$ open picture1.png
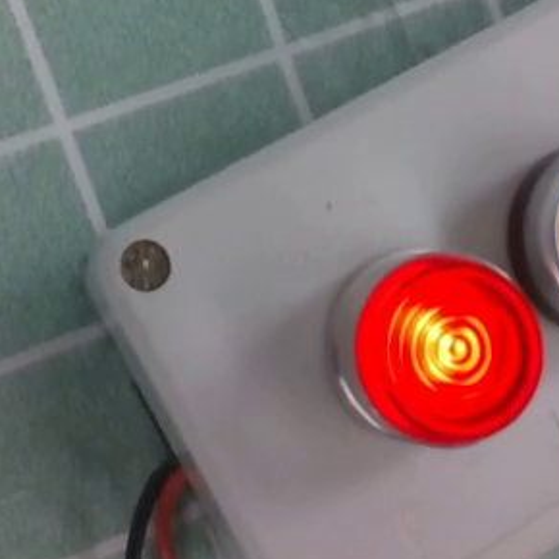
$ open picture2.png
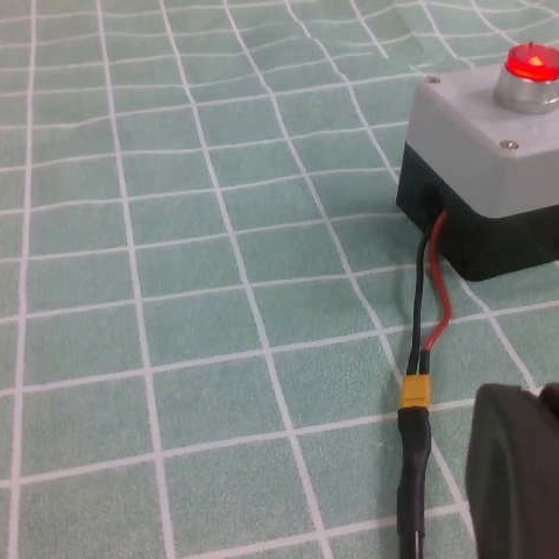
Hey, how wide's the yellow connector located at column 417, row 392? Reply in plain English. A gripper closing on the yellow connector located at column 417, row 392 needs an opening of about 1.0 cm.
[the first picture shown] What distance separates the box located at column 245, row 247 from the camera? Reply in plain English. The depth of the box located at column 245, row 247 is 16.4 cm.
